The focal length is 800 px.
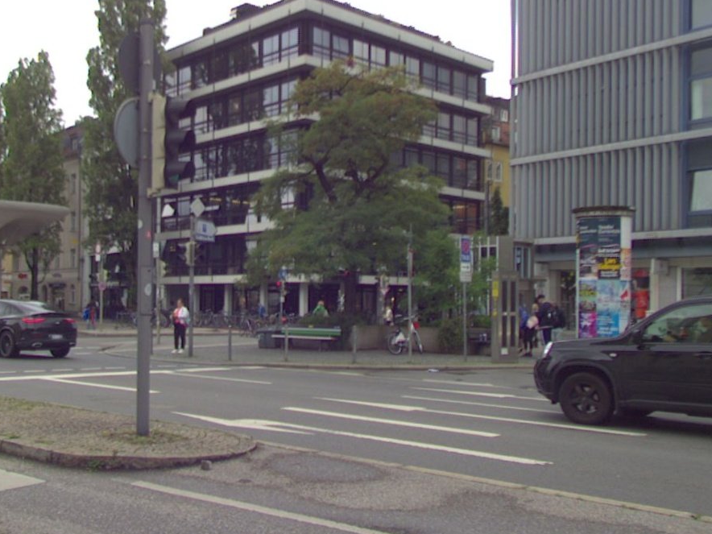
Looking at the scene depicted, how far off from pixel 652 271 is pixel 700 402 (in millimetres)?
30118

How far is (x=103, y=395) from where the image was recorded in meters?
12.2

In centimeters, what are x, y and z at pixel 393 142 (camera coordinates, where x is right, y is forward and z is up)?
(106, 2529, 371)

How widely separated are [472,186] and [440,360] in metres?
50.5

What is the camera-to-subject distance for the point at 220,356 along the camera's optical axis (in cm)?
2327

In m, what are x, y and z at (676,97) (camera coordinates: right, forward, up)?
(13.21, 36.58, 6.88)

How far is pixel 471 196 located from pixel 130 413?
59.7 m

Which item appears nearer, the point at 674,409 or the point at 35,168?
the point at 674,409

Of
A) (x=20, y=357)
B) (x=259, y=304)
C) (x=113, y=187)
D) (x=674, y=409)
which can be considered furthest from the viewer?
(x=259, y=304)

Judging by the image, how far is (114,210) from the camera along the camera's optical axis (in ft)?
193

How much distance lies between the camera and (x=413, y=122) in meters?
25.1

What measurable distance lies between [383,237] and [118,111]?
59.6 feet

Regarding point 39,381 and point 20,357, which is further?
point 20,357

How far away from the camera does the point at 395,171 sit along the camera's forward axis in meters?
28.0

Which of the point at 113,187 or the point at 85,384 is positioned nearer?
the point at 85,384

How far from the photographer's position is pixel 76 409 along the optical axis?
34.7ft

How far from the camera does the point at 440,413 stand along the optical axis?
11.2 meters

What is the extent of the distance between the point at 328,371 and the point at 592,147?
79.2 ft

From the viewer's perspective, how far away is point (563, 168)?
40477 mm

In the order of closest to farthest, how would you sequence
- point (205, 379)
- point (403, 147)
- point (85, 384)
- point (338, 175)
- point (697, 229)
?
point (85, 384) → point (205, 379) → point (403, 147) → point (338, 175) → point (697, 229)

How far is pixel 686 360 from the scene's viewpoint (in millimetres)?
10105

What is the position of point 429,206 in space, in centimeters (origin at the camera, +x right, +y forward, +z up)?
(248, 2926, 207)

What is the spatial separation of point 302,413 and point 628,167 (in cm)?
3112
